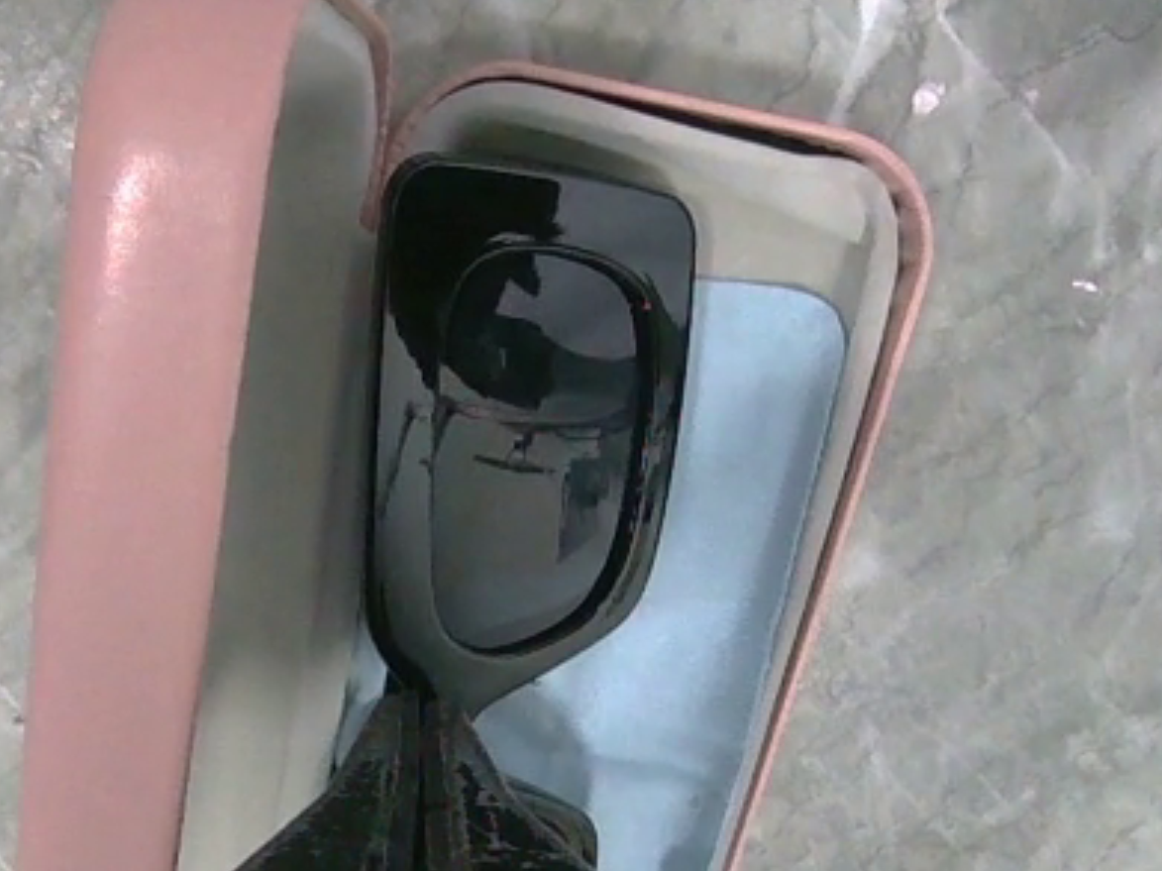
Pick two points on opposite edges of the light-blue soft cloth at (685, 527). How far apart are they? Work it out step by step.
Physical size ≈ 8.3 cm
Edge pixels: (592, 814), (764, 286)
Apparent size = √((764 − 592)² + (814 − 286)²) = 555 px
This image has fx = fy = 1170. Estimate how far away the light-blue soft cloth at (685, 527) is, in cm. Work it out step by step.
Distance from the camera = focal length × physical size ÷ apparent size = 1170 × 8.3 ÷ 555 = 17.5 cm
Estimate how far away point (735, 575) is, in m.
0.173
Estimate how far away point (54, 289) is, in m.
0.166
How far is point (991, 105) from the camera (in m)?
0.152
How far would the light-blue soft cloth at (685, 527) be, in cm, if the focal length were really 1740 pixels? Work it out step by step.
Distance from the camera = focal length × physical size ÷ apparent size = 1740 × 8.3 ÷ 555 = 26.0 cm
